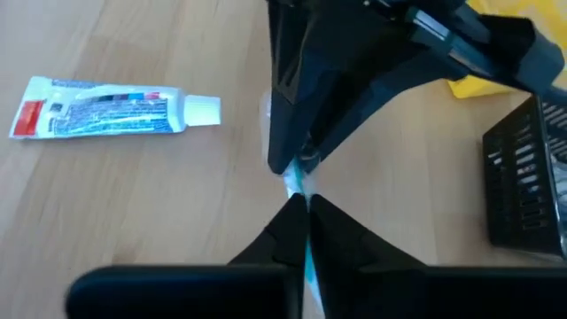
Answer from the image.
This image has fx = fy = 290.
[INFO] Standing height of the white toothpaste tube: 1.8 cm
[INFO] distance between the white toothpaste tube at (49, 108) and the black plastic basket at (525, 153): 28.3 cm
